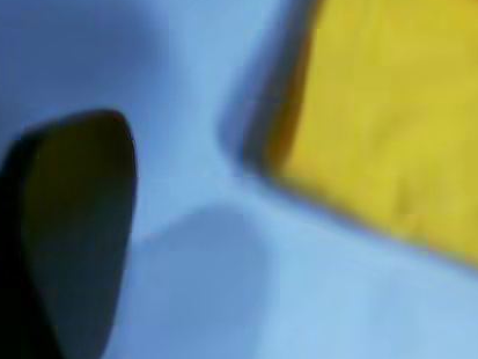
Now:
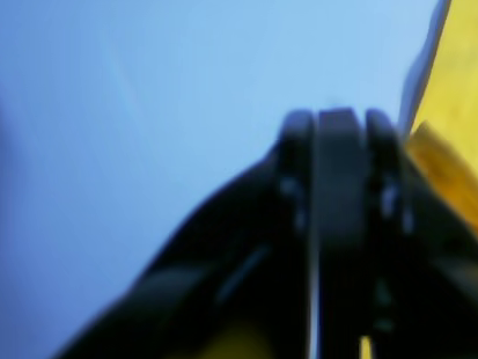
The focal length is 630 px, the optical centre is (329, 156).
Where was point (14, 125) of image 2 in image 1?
out of view
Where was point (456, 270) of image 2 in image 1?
on the gripper
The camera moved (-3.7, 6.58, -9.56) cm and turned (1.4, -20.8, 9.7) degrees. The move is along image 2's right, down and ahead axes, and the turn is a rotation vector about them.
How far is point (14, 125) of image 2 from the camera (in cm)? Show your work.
Match in image 1: out of view, so can't triangulate
Estimated depth ≈ 25.2 cm
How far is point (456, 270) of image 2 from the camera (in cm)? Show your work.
Match in image 1: it moves with the camera, so can't triangulate
Estimated depth ≈ 7.7 cm
